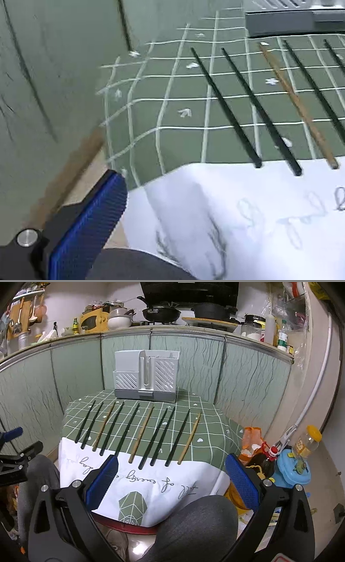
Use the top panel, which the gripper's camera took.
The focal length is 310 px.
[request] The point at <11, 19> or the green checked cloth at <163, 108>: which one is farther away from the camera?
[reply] point at <11, 19>
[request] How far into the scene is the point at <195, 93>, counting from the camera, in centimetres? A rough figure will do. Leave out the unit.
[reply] 34
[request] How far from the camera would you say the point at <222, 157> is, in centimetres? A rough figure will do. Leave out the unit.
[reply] 26
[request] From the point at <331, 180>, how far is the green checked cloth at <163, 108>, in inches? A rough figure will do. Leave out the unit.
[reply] 7
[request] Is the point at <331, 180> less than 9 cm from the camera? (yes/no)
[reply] No
